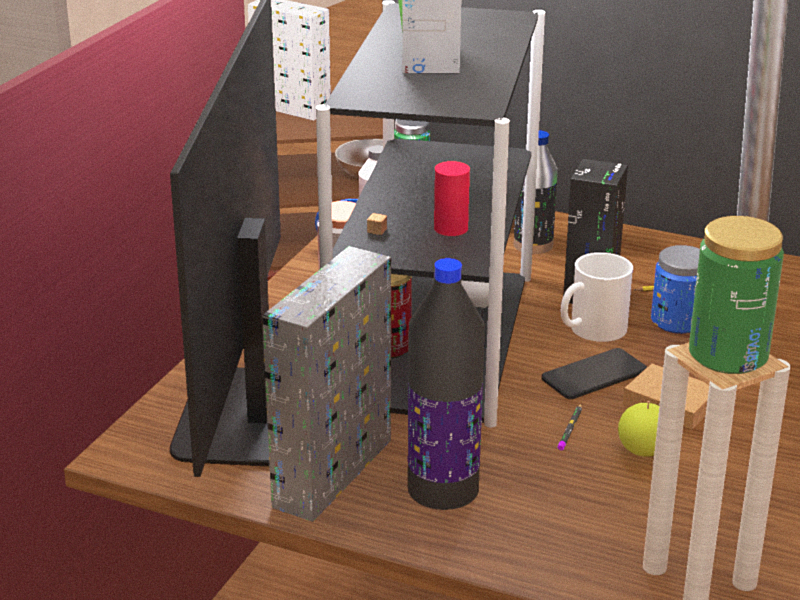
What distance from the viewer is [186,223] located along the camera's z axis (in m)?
1.531

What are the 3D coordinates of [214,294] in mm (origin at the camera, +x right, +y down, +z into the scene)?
(-210, -6, 1696)

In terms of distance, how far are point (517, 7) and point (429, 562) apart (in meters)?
1.073

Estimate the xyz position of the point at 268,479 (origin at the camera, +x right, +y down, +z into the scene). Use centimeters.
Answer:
(-16.3, 22.3, 185.6)

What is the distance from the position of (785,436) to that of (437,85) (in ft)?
2.103

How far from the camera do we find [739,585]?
1675 mm

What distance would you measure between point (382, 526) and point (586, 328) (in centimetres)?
52.6

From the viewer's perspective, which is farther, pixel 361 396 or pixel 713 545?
pixel 361 396

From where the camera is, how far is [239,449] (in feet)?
6.219

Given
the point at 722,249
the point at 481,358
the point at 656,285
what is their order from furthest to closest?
1. the point at 656,285
2. the point at 481,358
3. the point at 722,249

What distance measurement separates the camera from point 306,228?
3406 mm

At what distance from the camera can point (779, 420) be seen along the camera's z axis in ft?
5.142

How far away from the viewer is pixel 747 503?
1.624m

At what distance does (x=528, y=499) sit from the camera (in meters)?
1.822

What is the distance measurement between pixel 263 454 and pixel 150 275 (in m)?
0.698

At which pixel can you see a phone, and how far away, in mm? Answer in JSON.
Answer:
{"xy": [593, 373], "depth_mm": 2061}

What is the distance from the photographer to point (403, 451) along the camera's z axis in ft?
6.267

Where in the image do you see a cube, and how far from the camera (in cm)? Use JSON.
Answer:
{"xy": [377, 224], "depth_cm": 195.5}
